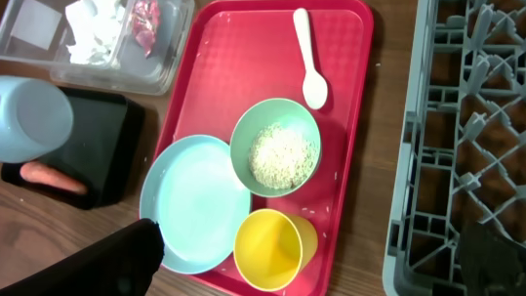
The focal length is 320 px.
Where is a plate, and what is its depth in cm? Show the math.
Location: (195, 196)
Endpoints: (168, 147), (222, 260)
Size in the image = √((222 - 168)² + (260 - 147)²) = 125 px
Real size ≈ 17.7 cm
Depth = focal length × real size / size in the image = 320 × 17.7 / 125 = 45.3 cm
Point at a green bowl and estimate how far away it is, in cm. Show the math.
Location: (279, 110)
Endpoints: (275, 99), (275, 196)
Size in the image = 196 - 99 = 97 px
Real size ≈ 11.9 cm
Depth = focal length × real size / size in the image = 320 × 11.9 / 97 = 39.3 cm
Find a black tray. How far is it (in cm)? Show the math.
Location: (93, 158)
Endpoints: (56, 198), (94, 91)
Size in the image = √((94 - 56)² + (198 - 91)²) = 114 px
Real size ≈ 19.2 cm
Depth = focal length × real size / size in the image = 320 × 19.2 / 114 = 53.9 cm
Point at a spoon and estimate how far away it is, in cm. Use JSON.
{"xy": [314, 84], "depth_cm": 41.9}
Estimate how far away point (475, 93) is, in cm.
34.4
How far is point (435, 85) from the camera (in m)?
0.36
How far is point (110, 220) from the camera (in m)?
0.49
